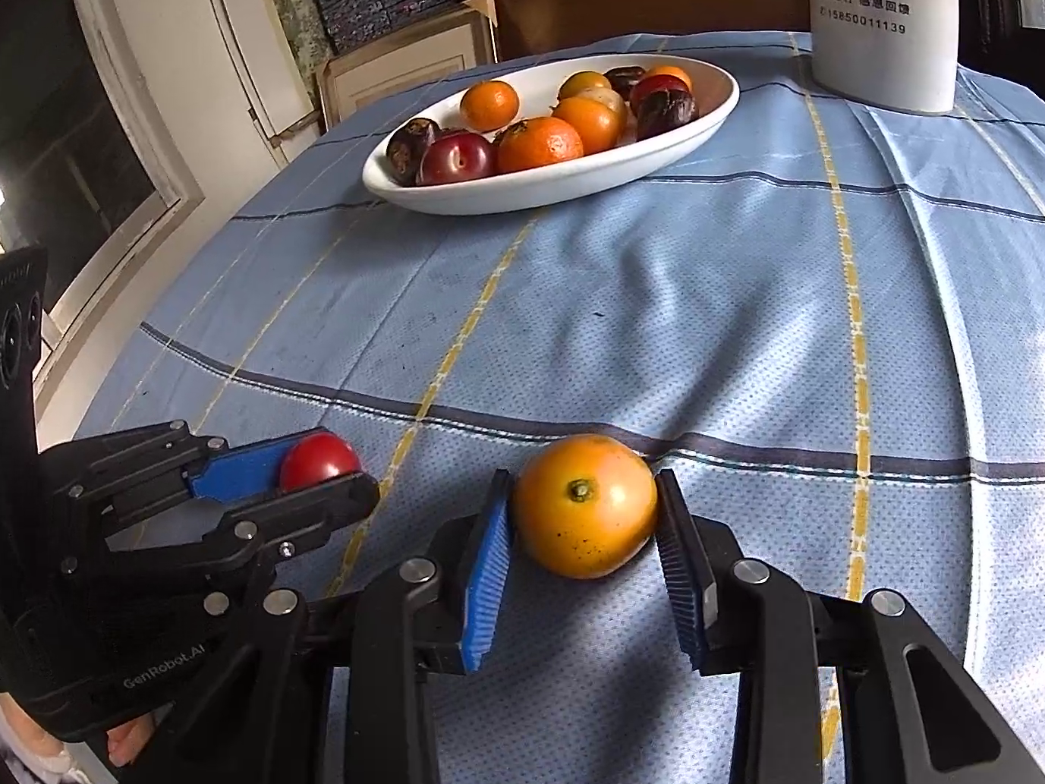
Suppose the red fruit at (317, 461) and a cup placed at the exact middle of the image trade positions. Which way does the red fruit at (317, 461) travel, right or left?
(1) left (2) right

2

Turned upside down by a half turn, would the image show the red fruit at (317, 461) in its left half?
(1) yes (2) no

2

